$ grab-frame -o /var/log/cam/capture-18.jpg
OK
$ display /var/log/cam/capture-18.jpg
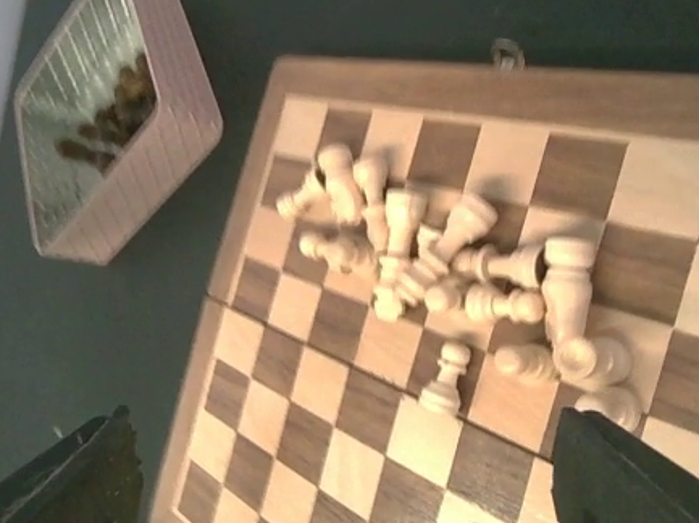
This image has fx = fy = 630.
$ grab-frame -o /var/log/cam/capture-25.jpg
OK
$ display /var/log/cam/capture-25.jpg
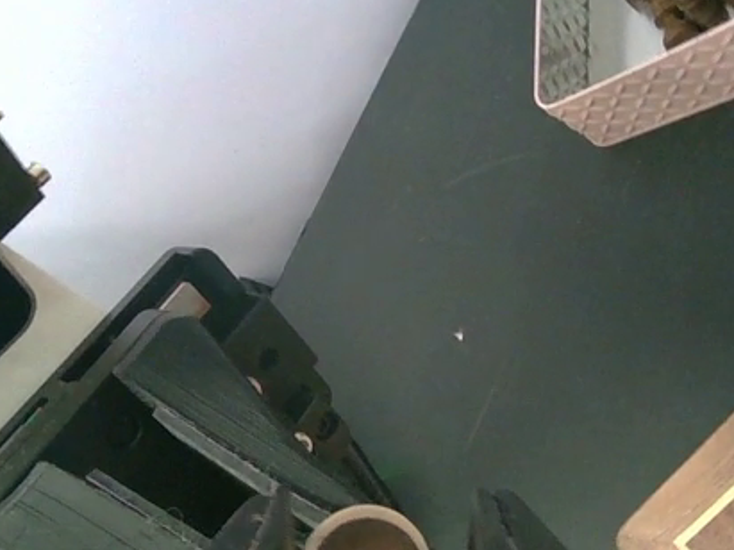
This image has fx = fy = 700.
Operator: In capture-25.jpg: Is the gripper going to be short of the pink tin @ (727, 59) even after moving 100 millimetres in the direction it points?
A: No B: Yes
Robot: B
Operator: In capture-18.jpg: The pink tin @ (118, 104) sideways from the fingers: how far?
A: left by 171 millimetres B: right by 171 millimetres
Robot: A
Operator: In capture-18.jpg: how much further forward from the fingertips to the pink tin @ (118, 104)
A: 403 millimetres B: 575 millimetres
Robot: A
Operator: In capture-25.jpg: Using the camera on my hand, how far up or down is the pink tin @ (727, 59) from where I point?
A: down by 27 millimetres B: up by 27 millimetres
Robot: B
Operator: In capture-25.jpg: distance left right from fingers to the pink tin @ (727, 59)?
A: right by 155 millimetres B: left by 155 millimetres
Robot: A
